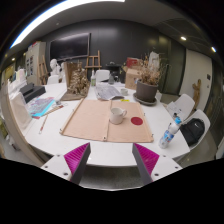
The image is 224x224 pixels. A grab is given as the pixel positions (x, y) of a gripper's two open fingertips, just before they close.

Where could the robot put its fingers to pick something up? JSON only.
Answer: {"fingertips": [[172, 118], [179, 129]]}

